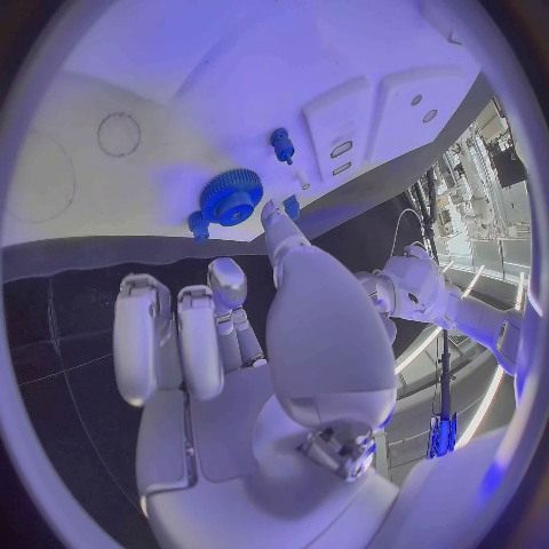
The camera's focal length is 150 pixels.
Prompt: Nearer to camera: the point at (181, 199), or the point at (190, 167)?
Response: The point at (190, 167)

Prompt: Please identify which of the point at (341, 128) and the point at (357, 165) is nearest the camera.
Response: The point at (341, 128)

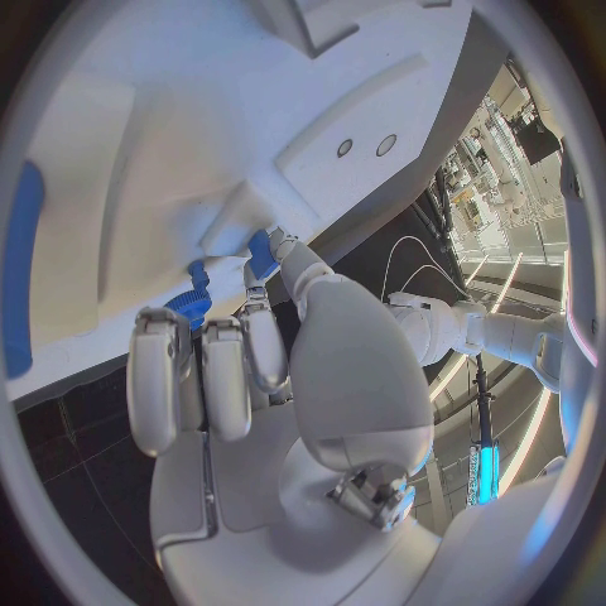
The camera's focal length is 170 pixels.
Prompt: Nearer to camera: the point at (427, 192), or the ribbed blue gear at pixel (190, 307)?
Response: The ribbed blue gear at pixel (190, 307)

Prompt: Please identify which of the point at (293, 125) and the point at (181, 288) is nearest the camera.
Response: The point at (293, 125)

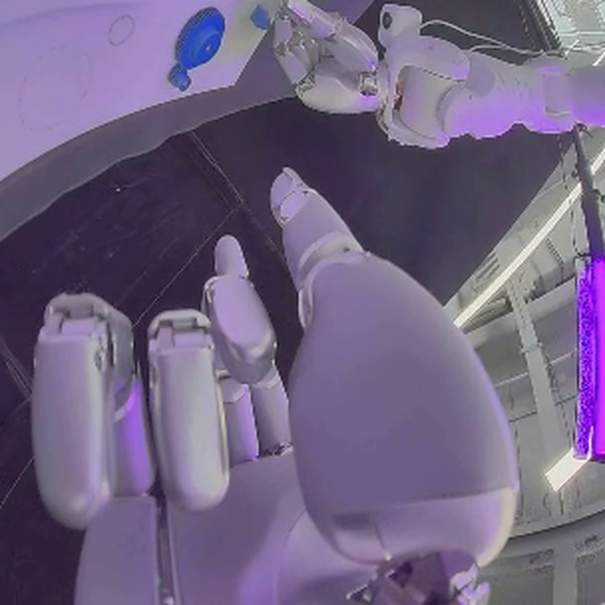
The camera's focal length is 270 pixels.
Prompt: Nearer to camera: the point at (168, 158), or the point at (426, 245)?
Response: The point at (168, 158)

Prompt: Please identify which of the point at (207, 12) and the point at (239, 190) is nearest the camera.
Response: The point at (207, 12)

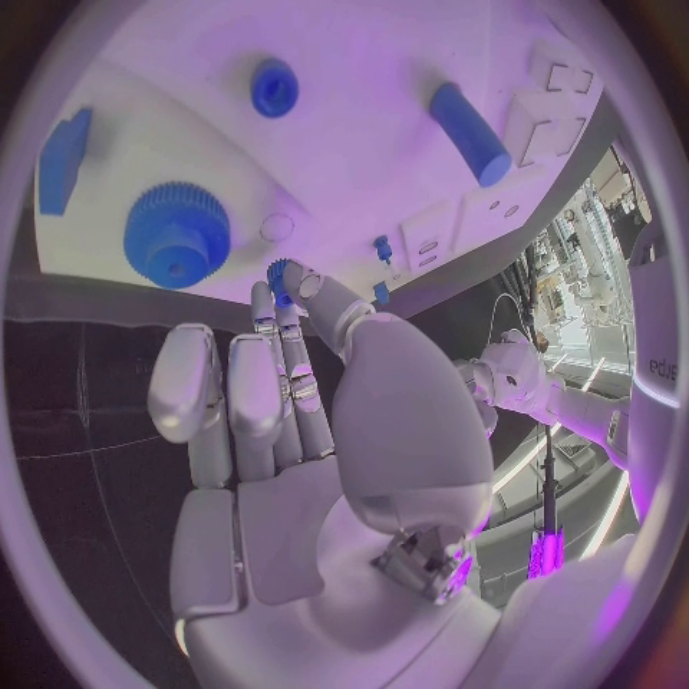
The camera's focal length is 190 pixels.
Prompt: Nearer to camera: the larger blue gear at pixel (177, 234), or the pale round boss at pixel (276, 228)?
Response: The larger blue gear

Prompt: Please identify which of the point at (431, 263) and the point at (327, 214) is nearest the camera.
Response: The point at (327, 214)

